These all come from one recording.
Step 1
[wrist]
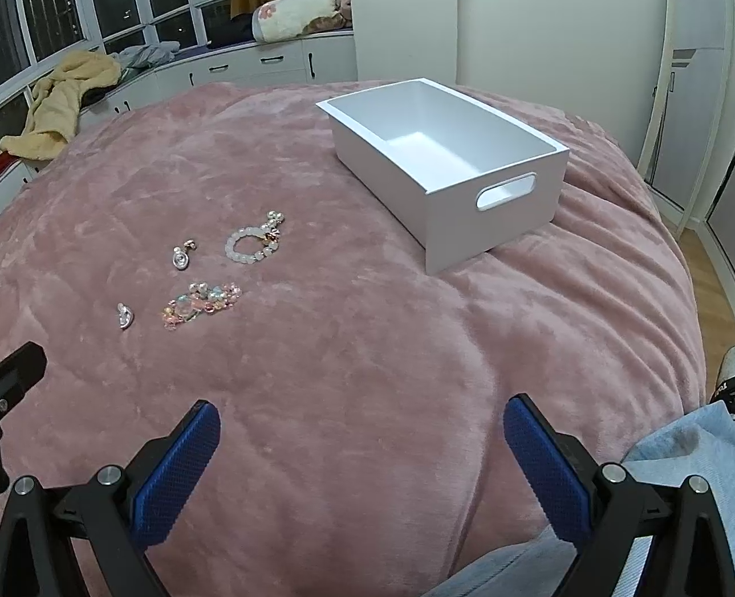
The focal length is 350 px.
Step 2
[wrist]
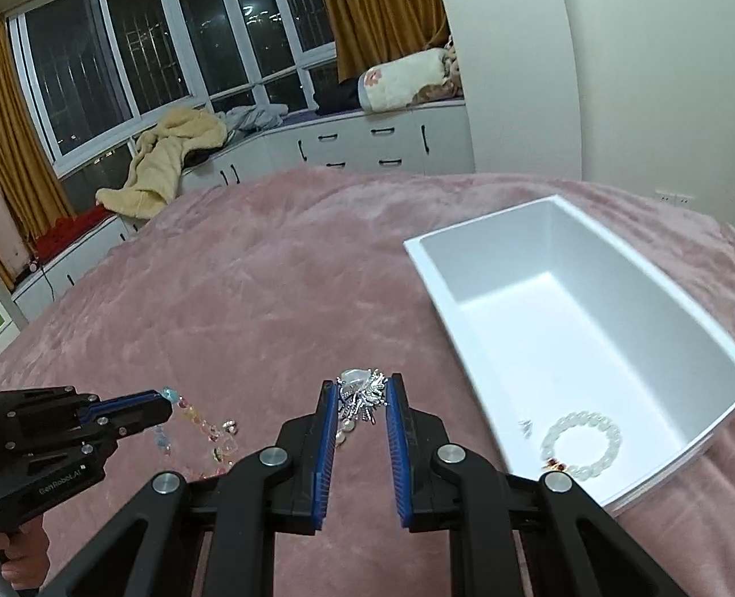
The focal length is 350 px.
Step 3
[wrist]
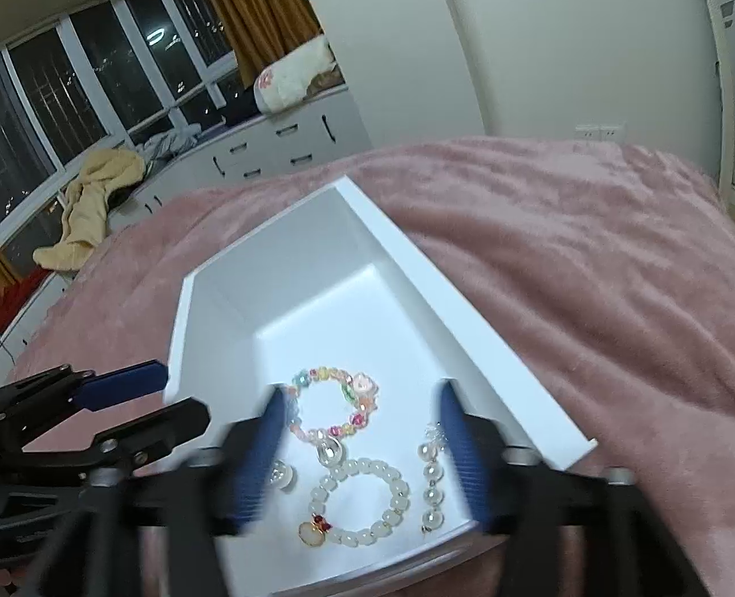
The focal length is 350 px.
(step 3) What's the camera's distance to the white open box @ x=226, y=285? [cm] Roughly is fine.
About 32 cm
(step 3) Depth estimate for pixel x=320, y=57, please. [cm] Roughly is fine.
About 117 cm
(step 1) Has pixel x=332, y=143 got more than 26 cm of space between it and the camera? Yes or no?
Yes
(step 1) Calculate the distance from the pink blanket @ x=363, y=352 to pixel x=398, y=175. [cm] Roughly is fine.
About 17 cm
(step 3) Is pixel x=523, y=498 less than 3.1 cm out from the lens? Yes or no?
No
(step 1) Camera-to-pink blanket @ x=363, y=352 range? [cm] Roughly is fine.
About 28 cm
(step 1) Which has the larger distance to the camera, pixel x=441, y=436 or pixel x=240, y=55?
Pixel x=240, y=55
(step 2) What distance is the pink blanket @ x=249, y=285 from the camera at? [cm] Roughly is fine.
About 51 cm
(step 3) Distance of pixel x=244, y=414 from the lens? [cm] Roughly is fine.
About 25 cm
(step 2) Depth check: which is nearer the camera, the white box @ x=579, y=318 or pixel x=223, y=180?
The white box @ x=579, y=318
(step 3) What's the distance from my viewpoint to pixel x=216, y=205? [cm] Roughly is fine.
About 70 cm
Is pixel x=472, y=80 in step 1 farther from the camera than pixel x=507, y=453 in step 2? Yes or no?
Yes
